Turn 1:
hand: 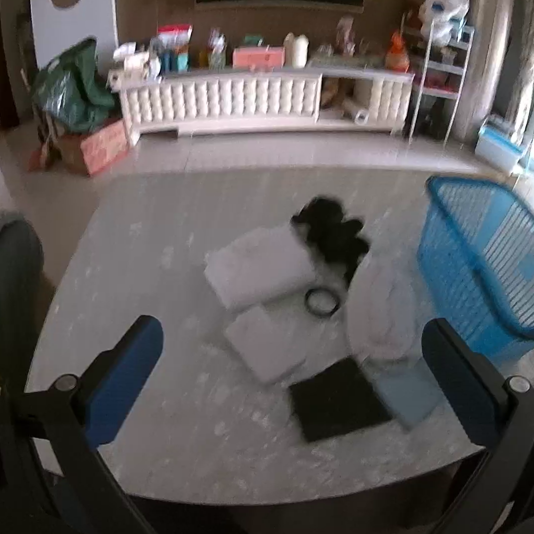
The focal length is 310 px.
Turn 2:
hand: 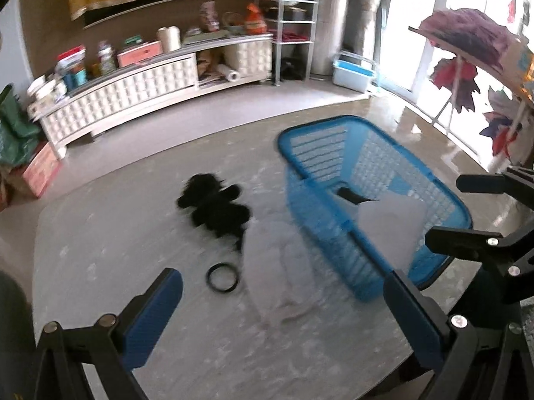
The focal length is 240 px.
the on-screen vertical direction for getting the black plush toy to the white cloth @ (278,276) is down
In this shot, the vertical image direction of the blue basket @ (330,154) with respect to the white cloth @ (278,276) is up.
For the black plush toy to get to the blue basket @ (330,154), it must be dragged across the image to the right.
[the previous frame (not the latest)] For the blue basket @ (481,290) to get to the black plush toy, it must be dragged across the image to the left.
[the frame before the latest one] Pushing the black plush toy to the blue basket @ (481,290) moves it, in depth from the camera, closer
